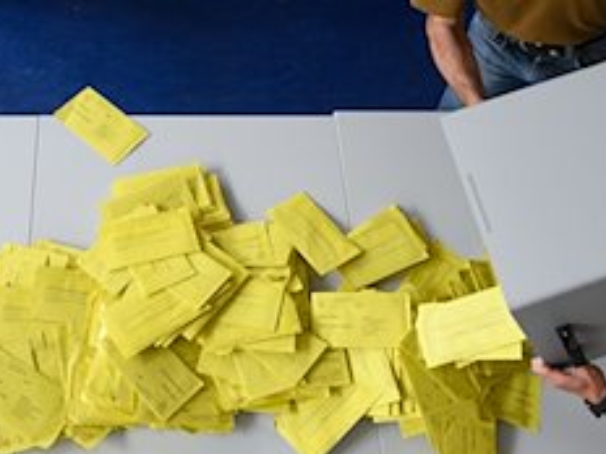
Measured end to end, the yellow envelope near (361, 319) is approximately 22 cm.
